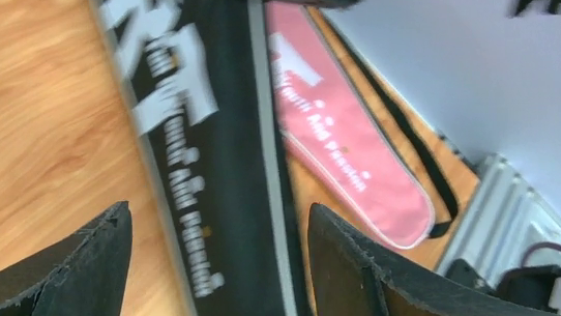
> Sideways distance, fingertips to the pink cover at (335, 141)? Reply in plain English.
It's 5.3 in to the right.
> how far is the pink cover in front of gripper along the direction its pointing
Reply in plain English.
Still 10.7 in.
